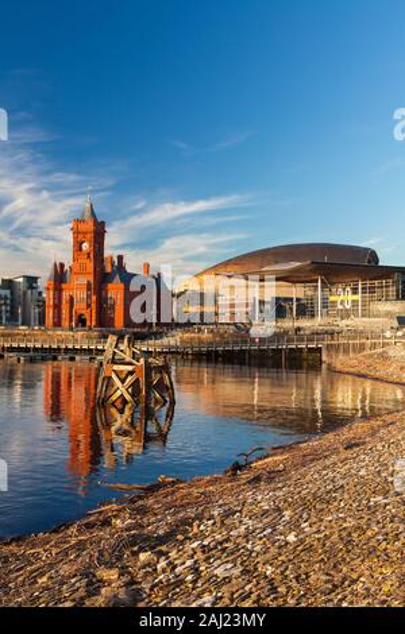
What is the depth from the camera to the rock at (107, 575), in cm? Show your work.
Opposite edges: (96, 575), (119, 575)
Actual size parallel to the image plane ≈ 33.5 cm
Size in pixels = 119 − 96 = 23 px
Focal length ≈ 570 px
Depth = focal length × actual size ÷ size in pixels = 570 × 33.5 ÷ 23 = 830.2 cm
